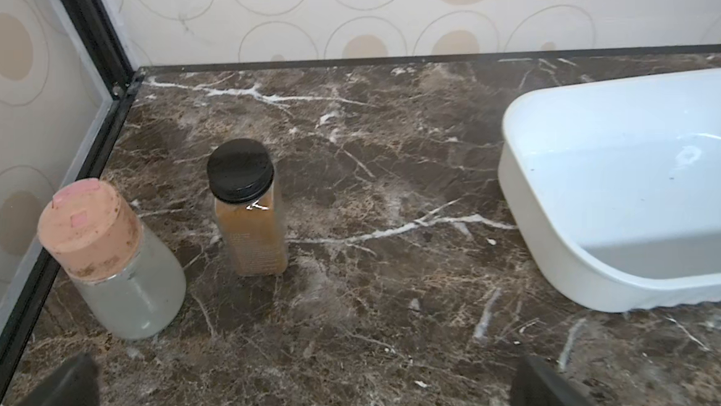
Is the spice bottle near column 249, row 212 wider than what fits between fingers that open to 0.09 m?
(A) Yes (B) No
B
Is the black lid too wide for a 0.018 m grip?
(A) Yes (B) No
A
Find the white tub near column 689, row 186 in the image. Is the black lid to the right or left of it?
(A) left (B) right
A
The spice bottle is the destination. Which way should the white tub near column 689, row 186 be pushed: left or right?
(A) right (B) left
B
